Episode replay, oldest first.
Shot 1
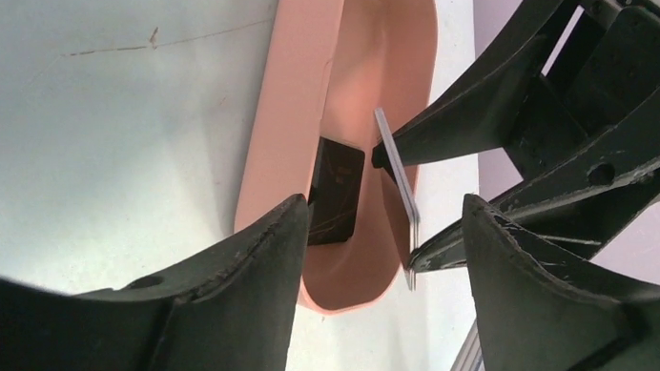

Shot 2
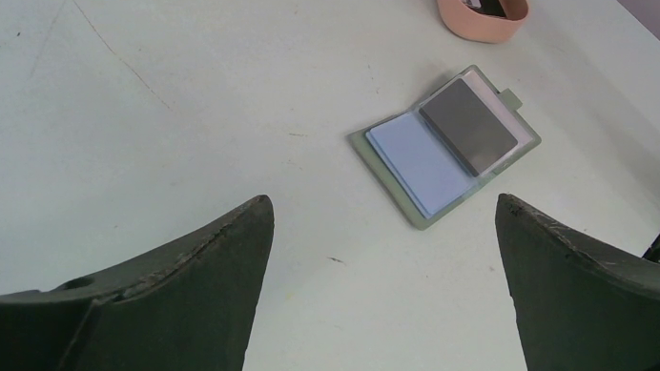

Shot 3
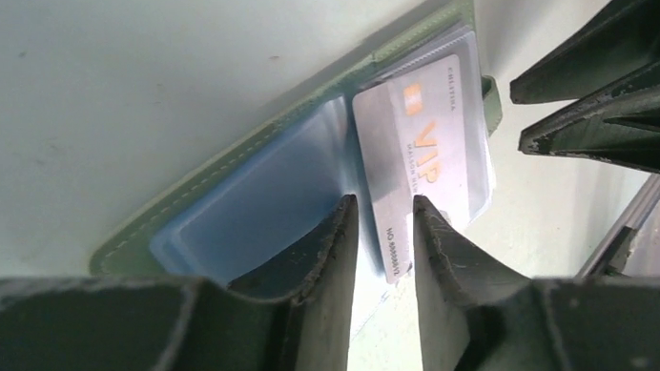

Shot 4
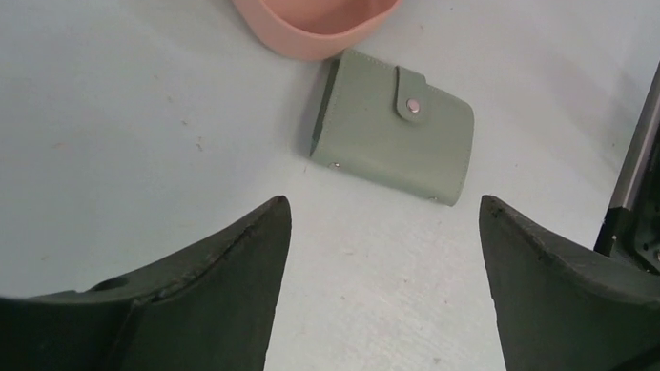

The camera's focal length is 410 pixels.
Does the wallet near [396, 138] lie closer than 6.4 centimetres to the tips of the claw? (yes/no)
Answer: no
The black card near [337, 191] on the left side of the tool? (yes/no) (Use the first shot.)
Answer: yes
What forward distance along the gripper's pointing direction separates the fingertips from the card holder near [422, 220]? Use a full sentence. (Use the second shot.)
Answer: Depth-wise, along the approach, the card holder near [422, 220] lies in front of the fingers by 10 centimetres.
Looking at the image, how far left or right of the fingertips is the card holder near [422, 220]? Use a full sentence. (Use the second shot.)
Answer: Relative to the jaws, the side-to-side position of the card holder near [422, 220] is 3 centimetres to the right.
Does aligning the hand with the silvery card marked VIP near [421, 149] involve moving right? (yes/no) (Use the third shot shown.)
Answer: yes
